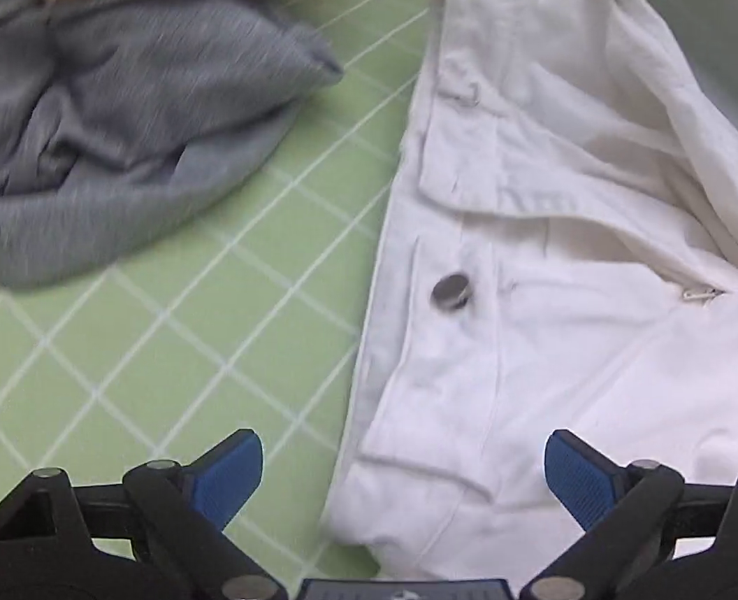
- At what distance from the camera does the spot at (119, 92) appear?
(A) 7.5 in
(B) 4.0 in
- A
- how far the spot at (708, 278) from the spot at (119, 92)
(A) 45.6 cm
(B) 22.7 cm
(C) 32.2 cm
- C
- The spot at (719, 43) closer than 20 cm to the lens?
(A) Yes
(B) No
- B
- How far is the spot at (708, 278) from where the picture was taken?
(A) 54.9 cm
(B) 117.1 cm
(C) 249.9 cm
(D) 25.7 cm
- D
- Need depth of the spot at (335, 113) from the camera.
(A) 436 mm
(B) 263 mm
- B
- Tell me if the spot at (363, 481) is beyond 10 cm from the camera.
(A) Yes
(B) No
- A
